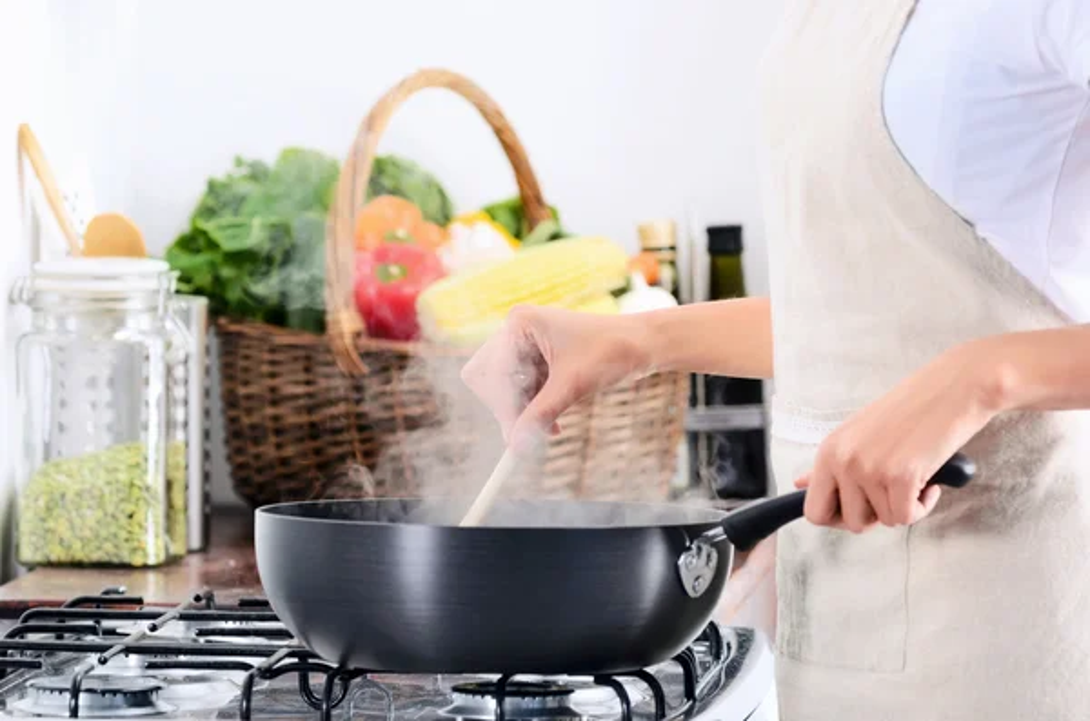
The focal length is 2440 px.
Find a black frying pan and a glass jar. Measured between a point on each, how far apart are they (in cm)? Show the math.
Black frying pan: at (507, 582), depth ≈ 123.5 cm
Glass jar: at (100, 414), depth ≈ 182.3 cm
Offset across the image ≈ 32.1 cm
Depth offset = 182.3 - 123.5 = 58.8 cm
Total distance = sqrt(offset across the image^2 + depth offset^2) = sqrt(32.1^2 + 58.8^2) = 67.0 cm
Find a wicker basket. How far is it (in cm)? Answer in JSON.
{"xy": [415, 387], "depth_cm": 191.0}
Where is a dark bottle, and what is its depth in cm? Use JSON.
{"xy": [729, 396], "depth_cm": 220.9}
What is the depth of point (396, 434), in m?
1.90
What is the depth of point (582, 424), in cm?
190.6
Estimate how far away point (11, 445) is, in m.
1.81
